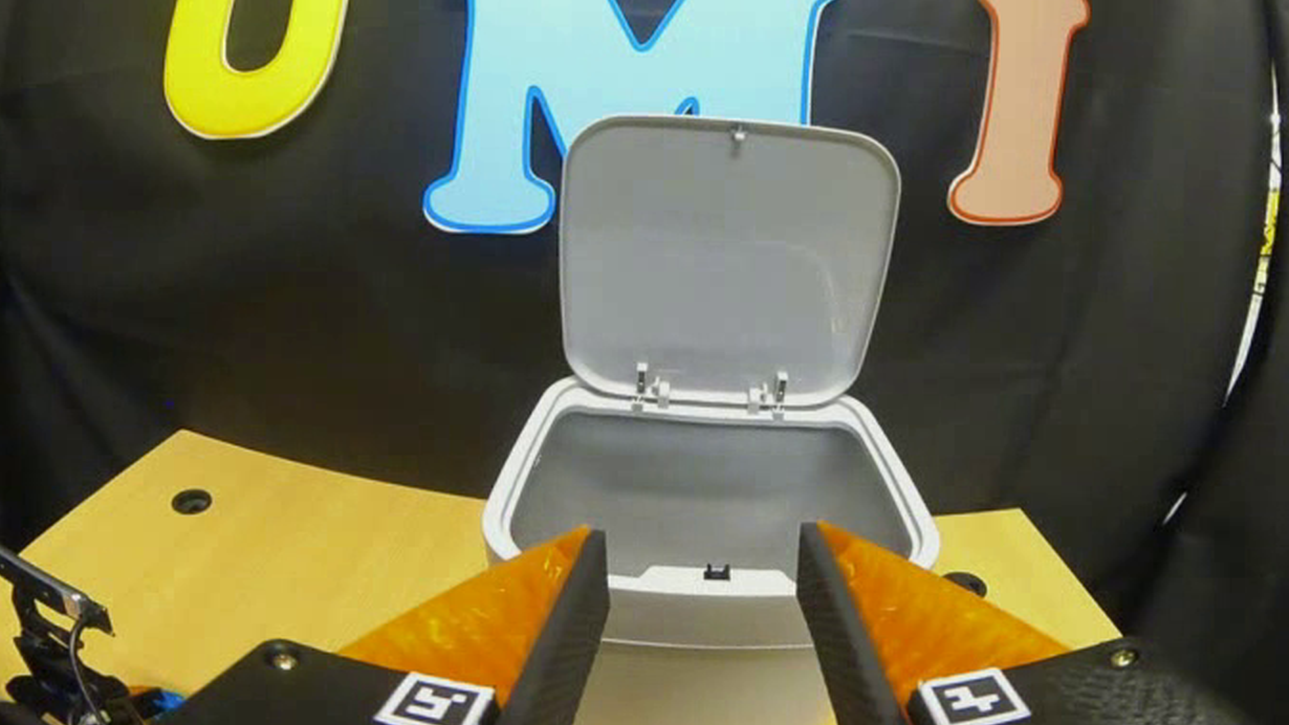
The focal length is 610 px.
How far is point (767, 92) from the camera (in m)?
0.489
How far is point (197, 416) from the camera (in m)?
0.576
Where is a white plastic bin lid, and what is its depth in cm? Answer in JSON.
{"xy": [723, 215], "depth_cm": 33.6}
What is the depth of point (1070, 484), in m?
0.638
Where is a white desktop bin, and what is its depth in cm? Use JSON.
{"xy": [699, 444], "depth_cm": 39.4}
